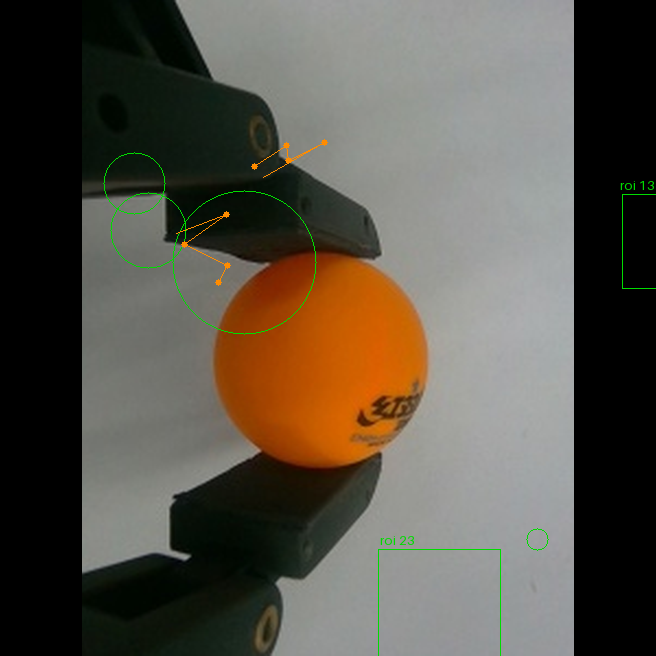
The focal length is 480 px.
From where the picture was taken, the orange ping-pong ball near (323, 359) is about 8.4 cm away.
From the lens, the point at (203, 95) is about 6.0 cm away.
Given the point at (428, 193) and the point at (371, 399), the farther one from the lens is the point at (428, 193).
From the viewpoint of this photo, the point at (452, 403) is 14.7 cm away.
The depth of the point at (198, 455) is 14.1 cm.
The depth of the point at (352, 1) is 15.4 cm.
